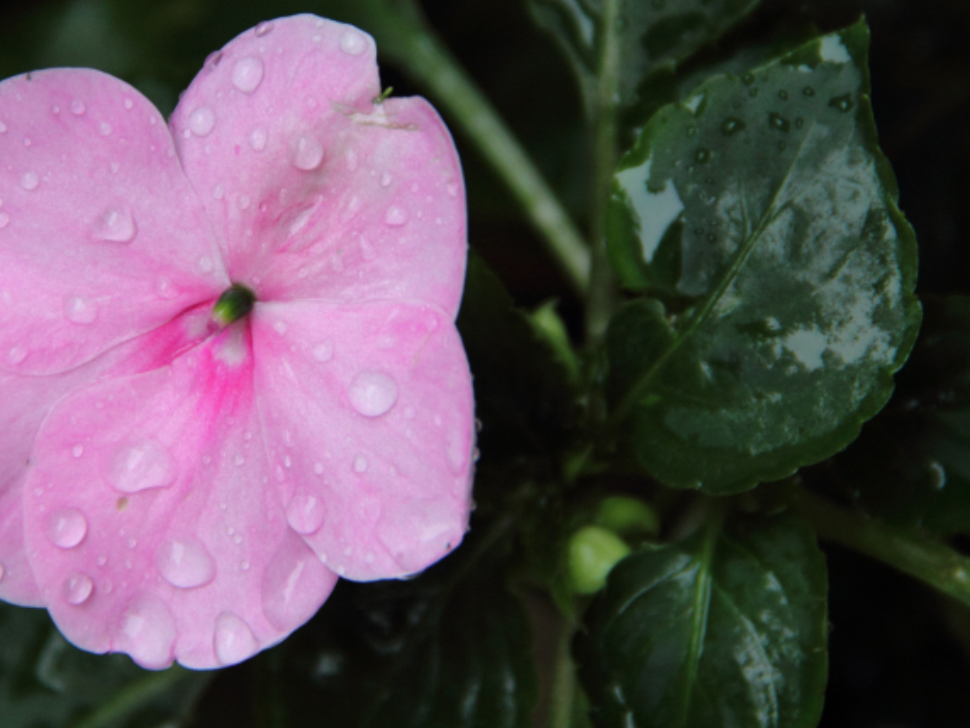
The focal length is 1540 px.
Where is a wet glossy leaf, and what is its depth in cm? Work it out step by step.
Pixel: (760, 274)
Endpoints: (721, 489), (801, 48)
Size in the image = sqrt((801 - 721)**2 + (489 - 48)**2) = 448 px
Real size ~ 3.2 cm
Distance = focal length * real size / size in the image = 1540 * 3.2 / 448 = 11.0 cm
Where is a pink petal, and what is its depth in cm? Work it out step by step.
Pixel: (167, 518)
Endpoints: (133, 375), (206, 667)
Size in the image = sqrt((206 - 133)**2 + (667 - 375)**2) = 301 px
Real size ~ 2.1 cm
Distance = focal length * real size / size in the image = 1540 * 2.1 / 301 = 10.7 cm
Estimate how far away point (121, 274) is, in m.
0.11
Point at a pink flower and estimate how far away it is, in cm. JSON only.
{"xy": [178, 340], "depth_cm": 11.0}
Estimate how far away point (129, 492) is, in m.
0.11
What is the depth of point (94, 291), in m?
0.11
